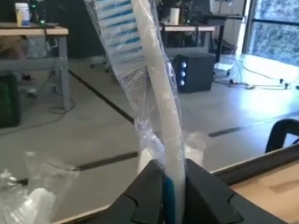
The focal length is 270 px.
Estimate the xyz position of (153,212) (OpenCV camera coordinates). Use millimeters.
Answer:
(1, 24, 63)

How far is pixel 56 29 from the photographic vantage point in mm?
2613

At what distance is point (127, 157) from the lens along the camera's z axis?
2122 mm

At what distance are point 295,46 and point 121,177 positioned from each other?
13.526 ft

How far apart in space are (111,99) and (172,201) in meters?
3.323

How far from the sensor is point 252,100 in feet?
11.359

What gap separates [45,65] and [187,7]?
6.496ft

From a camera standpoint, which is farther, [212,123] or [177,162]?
[212,123]

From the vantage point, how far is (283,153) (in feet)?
1.638

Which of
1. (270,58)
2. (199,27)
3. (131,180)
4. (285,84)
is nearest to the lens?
(131,180)

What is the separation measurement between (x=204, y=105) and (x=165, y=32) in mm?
1070

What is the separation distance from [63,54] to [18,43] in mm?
488

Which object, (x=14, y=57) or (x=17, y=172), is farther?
(x=14, y=57)

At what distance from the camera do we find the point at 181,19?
3.608 m

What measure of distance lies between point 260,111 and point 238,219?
330.8 cm

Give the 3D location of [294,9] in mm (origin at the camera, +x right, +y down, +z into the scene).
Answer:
(2414, -1708, 4570)

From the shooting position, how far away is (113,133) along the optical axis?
251.8 cm

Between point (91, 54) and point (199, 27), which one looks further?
point (91, 54)

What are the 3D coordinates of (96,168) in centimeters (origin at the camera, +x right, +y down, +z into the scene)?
(-38.6, 41.4, 196.2)

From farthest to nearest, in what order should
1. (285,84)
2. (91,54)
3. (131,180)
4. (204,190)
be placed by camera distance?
(91,54) > (285,84) > (131,180) > (204,190)

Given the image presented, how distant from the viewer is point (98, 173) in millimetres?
1897

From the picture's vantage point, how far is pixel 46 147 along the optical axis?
2211 mm

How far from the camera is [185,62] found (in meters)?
3.519
